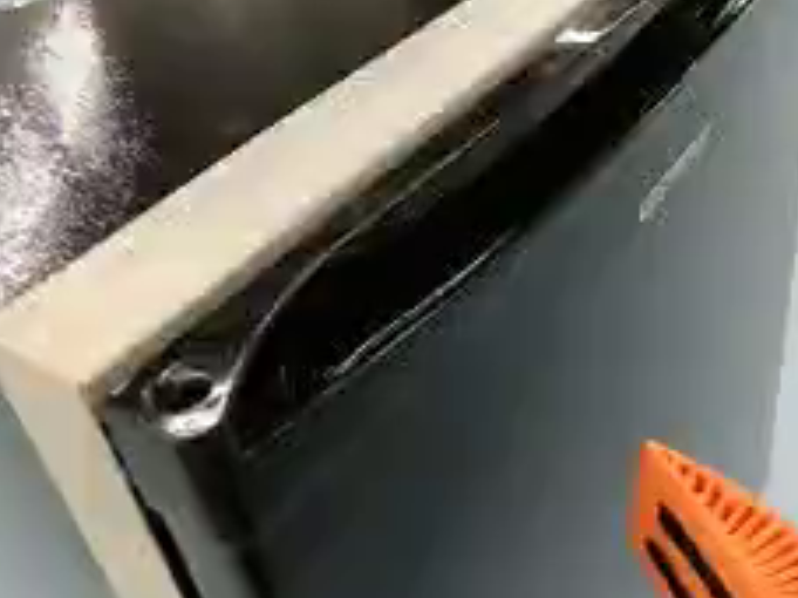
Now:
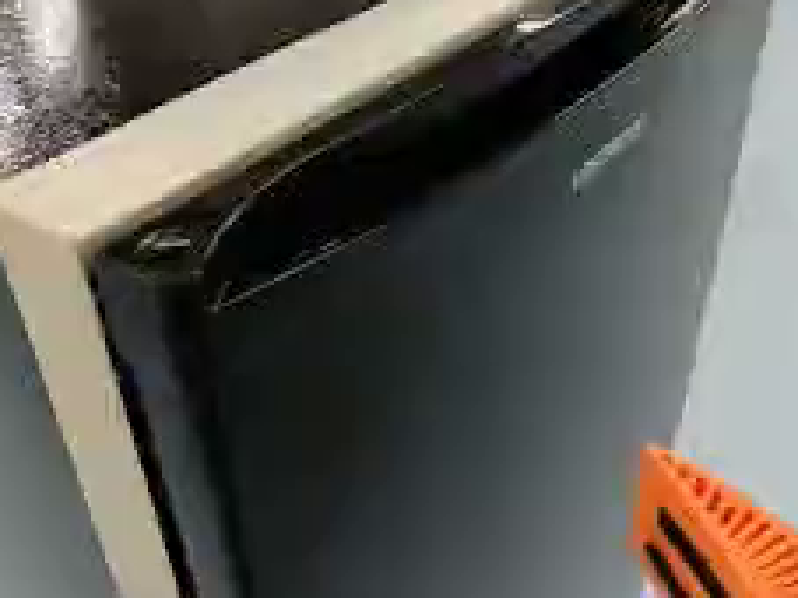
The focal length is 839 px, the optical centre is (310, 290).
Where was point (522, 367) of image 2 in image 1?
[605, 420]
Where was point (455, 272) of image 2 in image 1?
[522, 339]
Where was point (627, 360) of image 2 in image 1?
[715, 384]
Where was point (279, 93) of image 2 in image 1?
[301, 165]
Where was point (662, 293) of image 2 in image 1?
[744, 306]
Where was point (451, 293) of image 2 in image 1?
[521, 363]
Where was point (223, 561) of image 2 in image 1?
out of view
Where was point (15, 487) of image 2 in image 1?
out of view
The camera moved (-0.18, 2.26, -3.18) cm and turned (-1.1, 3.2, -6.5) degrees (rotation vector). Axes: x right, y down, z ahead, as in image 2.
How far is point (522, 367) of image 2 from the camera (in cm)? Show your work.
Same point in image 1: (605, 420)
Lens distortion: small
With the camera's turn undone = (605, 420) rotated by (1.1, -3.2, 6.5) degrees = (537, 431)
Parallax in y = 431 - 367 = 64 px
Pixels from centre = 431 - 290 = 141 px
Depth = (focal length × move down - pixels from centre × move ahead) / parallax = (839 × 2.26 - 141 × (-3.18)) / 64 = (1896.14 - (-448.38)) / 64 = 2344.52 / 64 = 36.6 cm
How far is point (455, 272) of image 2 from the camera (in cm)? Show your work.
Same point in image 1: (522, 339)
Lens distortion: small
With the camera's turn undone = (522, 339) rotated by (1.1, -3.2, 6.5) degrees = (467, 343)
Parallax in y = 343 - 272 = 71 px
Pixels from centre = 343 - 290 = 53 px
Depth = (focal length × move down - pixels from centre × move ahead) / parallax = (839 × 2.26 - 53 × (-3.18)) / 71 = (1896.14 - (-168.54)) / 71 = 2064.68 / 71 = 29.1 cm
